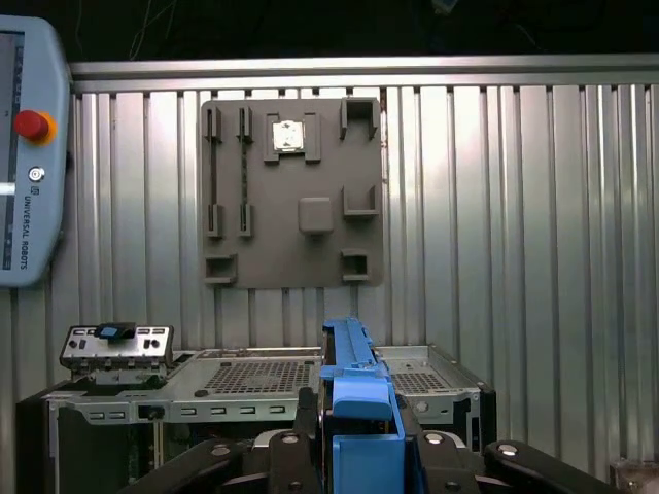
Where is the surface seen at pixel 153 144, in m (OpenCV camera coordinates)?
(-0.207, -0.127, 0.477)

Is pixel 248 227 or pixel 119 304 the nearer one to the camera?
pixel 248 227

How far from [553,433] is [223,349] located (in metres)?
0.40

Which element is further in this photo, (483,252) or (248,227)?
(483,252)

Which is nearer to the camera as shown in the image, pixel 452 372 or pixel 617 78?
pixel 452 372

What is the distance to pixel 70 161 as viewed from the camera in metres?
0.47

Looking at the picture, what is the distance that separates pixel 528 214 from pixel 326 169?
24.6 cm

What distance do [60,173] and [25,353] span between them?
21.6cm

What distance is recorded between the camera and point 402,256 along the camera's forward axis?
480mm

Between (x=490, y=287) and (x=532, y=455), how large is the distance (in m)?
0.40

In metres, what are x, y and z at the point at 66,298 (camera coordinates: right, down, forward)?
(-0.309, 0.055, 0.474)

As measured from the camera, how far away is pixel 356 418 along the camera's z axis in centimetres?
11.9

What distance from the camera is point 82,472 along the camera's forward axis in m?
0.35

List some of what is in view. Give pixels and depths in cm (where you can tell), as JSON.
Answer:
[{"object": "grey fixture plate", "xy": [293, 197]}, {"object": "teach pendant", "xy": [26, 154], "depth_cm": 43.8}, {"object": "small metal bracket", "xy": [114, 345], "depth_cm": 34.3}]

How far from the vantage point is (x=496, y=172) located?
48.2 cm

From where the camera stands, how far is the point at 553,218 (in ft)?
1.59

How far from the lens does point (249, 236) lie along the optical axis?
459 millimetres

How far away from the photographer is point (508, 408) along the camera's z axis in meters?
0.48
